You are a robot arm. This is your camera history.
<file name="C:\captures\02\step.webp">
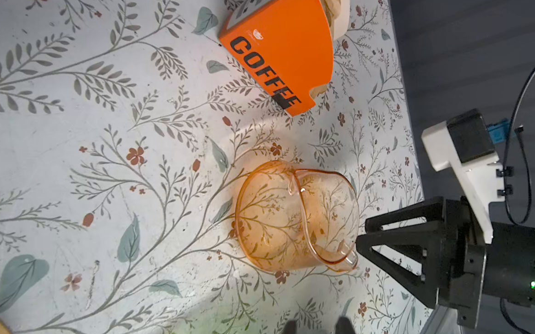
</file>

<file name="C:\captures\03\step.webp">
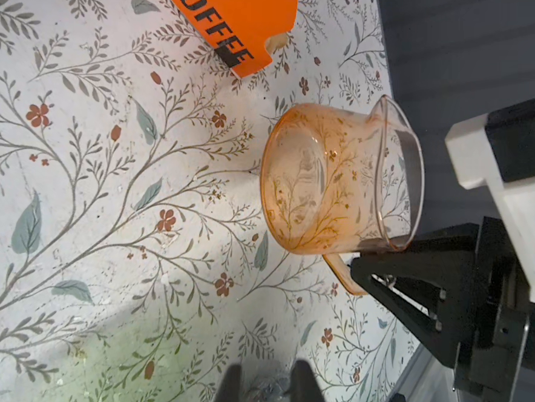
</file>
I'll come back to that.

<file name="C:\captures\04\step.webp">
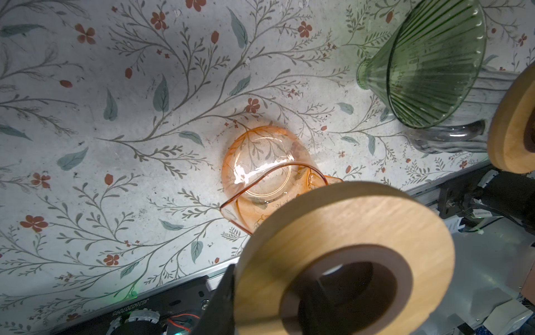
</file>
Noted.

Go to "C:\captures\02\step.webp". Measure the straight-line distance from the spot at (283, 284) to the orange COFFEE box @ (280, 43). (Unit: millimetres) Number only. 228
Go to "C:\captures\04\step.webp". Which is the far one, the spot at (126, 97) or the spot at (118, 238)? spot at (118, 238)
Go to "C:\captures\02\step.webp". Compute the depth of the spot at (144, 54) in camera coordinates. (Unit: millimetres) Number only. 261
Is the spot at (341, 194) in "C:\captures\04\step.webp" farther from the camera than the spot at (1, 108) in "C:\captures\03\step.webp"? no
